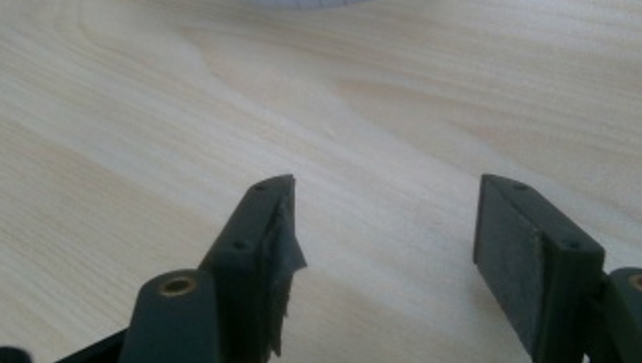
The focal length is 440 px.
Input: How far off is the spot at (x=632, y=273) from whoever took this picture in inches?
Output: Around 2.6 inches
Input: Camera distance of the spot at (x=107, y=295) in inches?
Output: Around 6.0 inches
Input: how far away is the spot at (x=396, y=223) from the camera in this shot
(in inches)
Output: Around 5.2 inches
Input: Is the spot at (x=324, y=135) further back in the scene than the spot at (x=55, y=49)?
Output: No
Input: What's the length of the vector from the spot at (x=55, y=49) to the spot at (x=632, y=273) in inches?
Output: Around 9.6 inches
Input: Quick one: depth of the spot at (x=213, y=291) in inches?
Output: Around 2.6 inches
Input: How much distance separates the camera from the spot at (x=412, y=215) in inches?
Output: Around 5.2 inches
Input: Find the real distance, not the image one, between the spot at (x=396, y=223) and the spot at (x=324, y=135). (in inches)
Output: Around 1.6 inches
